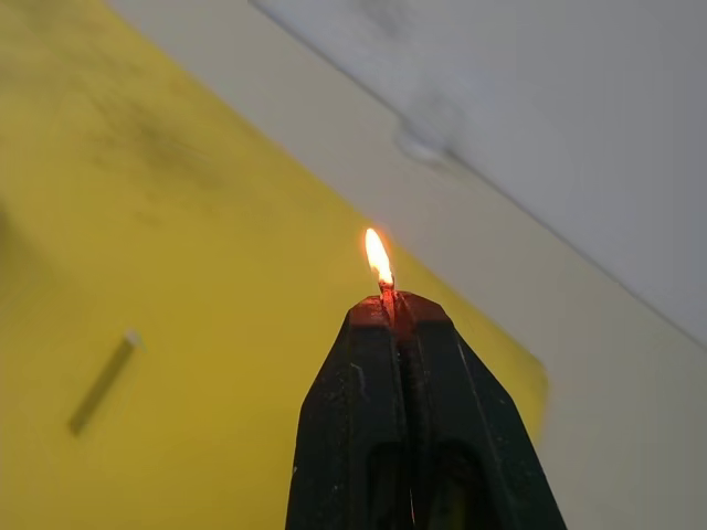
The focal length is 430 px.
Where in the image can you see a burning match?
(386, 288)

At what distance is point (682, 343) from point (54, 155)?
0.659 meters

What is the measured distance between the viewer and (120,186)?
295 mm

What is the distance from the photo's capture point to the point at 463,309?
1.182 ft

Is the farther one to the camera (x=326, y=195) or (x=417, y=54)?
(x=417, y=54)

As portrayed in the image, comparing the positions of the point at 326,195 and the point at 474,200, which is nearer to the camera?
the point at 326,195

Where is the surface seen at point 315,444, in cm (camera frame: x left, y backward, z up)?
(0.5, -6.0, -2.6)

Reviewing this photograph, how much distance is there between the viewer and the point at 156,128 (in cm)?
34.5

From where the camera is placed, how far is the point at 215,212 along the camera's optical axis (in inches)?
12.40

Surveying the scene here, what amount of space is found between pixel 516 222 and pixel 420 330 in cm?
48.1

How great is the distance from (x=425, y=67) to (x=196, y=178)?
32.9 cm

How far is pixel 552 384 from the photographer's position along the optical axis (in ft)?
1.167

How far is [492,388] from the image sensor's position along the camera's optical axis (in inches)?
2.67

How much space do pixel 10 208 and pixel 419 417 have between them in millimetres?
288

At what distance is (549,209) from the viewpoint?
519 mm

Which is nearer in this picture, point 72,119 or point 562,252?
point 72,119

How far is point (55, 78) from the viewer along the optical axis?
0.333 meters

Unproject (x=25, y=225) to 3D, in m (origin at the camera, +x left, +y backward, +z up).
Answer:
(0.191, -0.248, 0.022)
